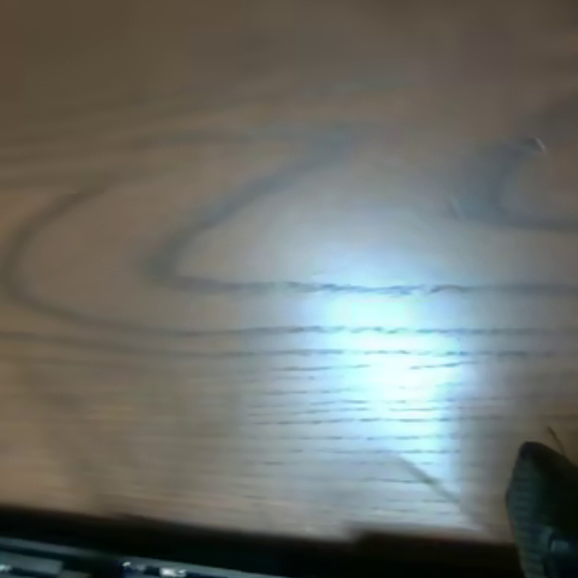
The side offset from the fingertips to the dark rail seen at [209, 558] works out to 0.016 m left.
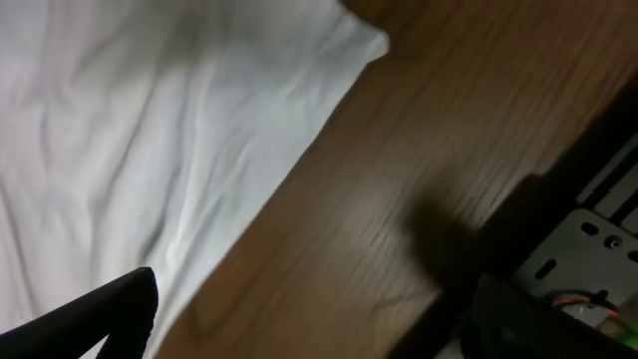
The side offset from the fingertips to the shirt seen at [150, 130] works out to 0.119 m left.
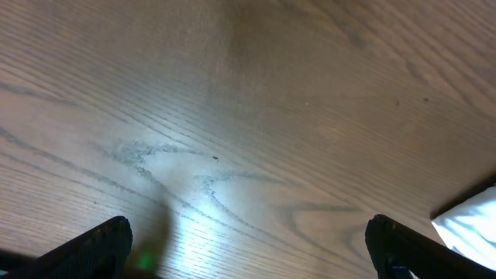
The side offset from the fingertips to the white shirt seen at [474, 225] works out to 0.309 m right.
